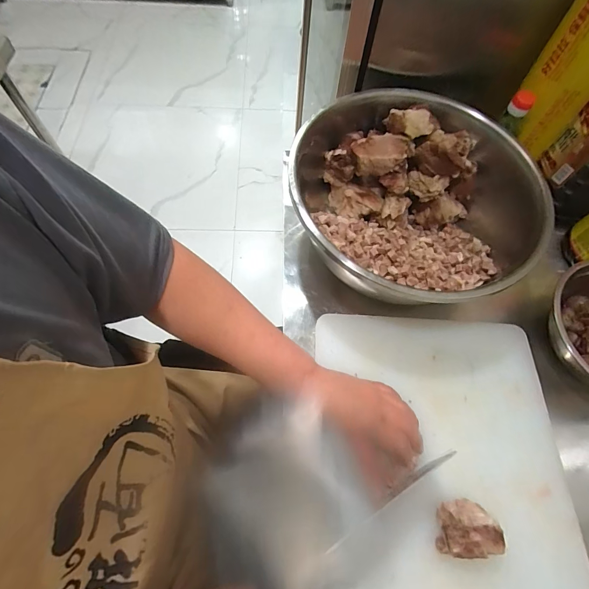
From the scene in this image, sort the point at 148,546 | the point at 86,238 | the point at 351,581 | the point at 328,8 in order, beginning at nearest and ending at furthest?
1. the point at 86,238
2. the point at 148,546
3. the point at 351,581
4. the point at 328,8

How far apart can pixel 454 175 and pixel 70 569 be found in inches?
24.82

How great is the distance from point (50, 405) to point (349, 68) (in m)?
0.610

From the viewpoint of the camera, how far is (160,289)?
1.247 feet

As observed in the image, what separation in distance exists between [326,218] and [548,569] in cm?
49.5

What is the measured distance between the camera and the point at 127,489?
0.920ft

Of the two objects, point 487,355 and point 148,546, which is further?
point 487,355

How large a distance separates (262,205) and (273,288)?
0.544m

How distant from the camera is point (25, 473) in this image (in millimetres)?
199

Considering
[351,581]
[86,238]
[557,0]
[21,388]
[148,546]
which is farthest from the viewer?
[557,0]

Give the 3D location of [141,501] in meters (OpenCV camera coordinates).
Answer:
(-0.126, 0.170, 0.286)

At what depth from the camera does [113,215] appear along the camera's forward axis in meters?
0.311

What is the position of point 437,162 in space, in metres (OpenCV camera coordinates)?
(0.224, -0.207, 0.546)

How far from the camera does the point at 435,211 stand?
1.824 ft

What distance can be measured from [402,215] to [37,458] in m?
0.513

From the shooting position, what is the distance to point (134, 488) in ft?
0.935

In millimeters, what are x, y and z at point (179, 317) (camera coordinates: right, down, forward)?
(-126, 25, 380)

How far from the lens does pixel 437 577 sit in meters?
0.372

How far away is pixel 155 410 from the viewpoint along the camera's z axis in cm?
31.3

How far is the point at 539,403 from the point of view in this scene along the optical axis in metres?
0.459

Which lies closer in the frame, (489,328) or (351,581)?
(351,581)

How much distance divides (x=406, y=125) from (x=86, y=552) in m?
0.601

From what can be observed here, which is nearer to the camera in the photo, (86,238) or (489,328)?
(86,238)
